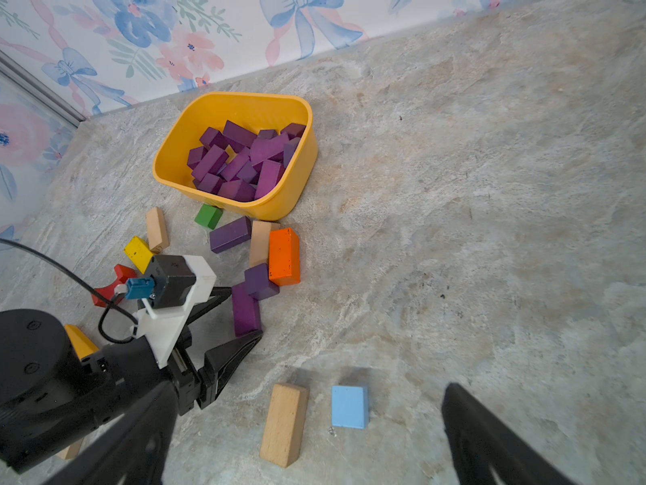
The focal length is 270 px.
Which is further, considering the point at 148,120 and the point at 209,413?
the point at 148,120

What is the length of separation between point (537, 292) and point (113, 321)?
1.899 ft

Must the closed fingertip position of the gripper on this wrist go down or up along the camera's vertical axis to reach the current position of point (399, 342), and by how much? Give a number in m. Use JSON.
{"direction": "down", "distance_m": 0.051}

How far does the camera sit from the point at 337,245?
0.361 meters

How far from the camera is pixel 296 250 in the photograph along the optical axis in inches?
14.14

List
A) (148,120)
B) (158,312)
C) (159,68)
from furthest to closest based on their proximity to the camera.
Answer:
(148,120) → (159,68) → (158,312)

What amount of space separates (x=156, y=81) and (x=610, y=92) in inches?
30.12

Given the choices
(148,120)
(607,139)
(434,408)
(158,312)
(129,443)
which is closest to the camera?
(129,443)

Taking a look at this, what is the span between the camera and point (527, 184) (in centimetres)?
32.2

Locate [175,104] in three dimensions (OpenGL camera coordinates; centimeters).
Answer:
(-34.4, 29.9, -62.3)

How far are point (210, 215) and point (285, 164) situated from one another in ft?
0.503

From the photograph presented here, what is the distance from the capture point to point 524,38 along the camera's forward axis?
0.402 m

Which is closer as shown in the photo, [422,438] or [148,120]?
[422,438]

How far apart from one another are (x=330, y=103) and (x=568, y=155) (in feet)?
1.107

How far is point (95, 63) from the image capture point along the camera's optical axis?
22.44 inches

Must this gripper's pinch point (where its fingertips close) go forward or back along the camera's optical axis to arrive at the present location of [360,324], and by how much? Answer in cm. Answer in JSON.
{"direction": "forward", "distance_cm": 22.2}

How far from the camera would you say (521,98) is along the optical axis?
0.365m

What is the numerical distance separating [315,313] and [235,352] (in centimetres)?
9.9

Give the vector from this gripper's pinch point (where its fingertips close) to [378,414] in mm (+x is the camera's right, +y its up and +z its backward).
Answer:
(58, -113, -184)

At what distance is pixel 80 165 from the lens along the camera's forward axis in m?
0.664

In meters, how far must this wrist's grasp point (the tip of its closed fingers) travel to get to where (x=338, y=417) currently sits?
0.198

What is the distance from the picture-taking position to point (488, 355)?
0.891 ft

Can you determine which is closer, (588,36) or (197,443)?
(197,443)

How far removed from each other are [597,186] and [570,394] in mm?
203

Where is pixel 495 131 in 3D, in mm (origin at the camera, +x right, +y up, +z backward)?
(222, 134, -358)

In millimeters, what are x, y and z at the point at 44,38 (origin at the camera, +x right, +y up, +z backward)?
(-568, 388, -536)

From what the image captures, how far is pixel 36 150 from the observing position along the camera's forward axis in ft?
2.165
